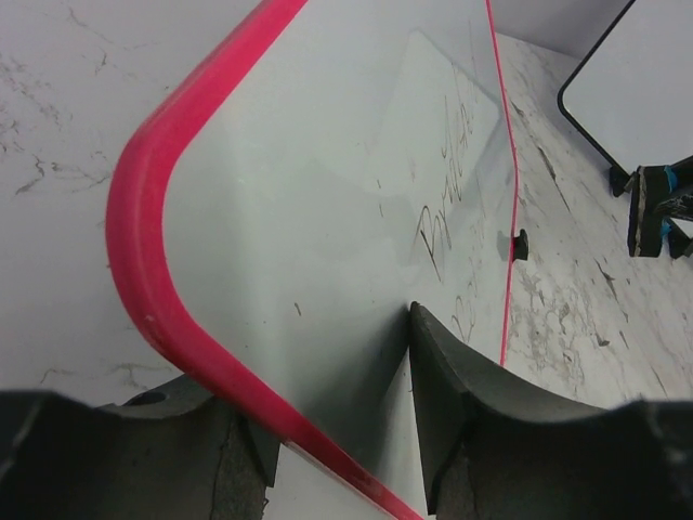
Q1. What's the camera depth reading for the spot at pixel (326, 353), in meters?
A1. 0.112 metres

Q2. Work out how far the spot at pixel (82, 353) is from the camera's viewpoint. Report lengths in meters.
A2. 0.201 metres

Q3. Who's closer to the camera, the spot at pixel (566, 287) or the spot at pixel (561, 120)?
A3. the spot at pixel (566, 287)

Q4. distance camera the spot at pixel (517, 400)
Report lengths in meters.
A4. 0.068 metres

